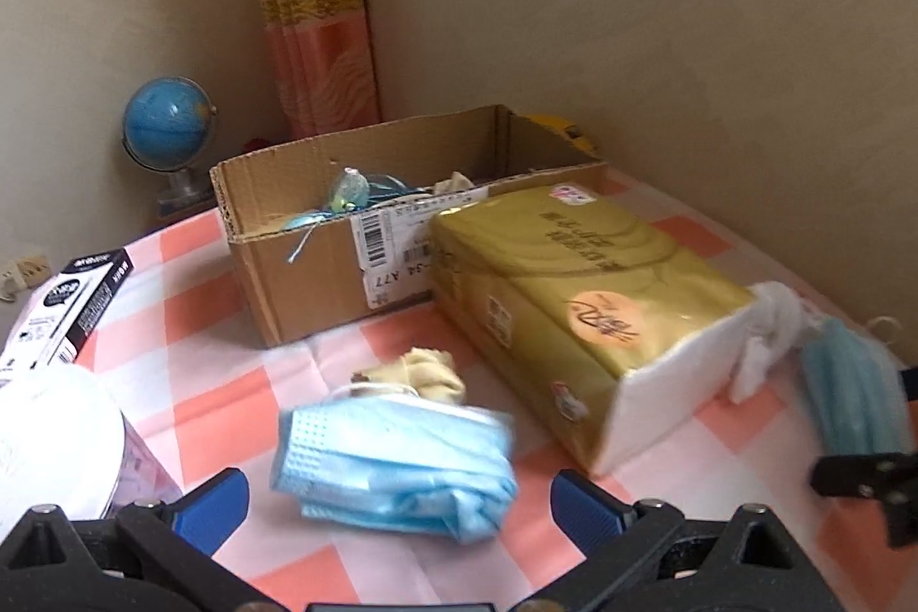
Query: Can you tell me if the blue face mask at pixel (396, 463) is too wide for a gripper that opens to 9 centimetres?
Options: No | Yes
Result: No
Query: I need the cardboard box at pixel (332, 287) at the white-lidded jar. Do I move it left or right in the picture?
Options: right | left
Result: left
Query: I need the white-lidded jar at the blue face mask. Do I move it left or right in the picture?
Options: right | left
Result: right
